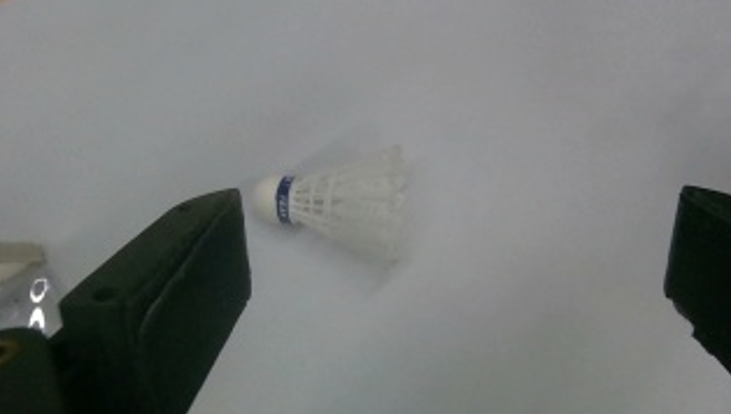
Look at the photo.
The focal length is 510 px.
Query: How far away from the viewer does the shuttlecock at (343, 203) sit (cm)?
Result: 25.0
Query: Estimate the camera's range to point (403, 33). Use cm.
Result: 34.1
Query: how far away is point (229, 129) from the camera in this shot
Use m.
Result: 0.302
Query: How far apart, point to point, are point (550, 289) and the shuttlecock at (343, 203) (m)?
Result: 0.140
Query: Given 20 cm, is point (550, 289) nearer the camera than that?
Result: No
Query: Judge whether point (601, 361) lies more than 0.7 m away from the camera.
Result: No
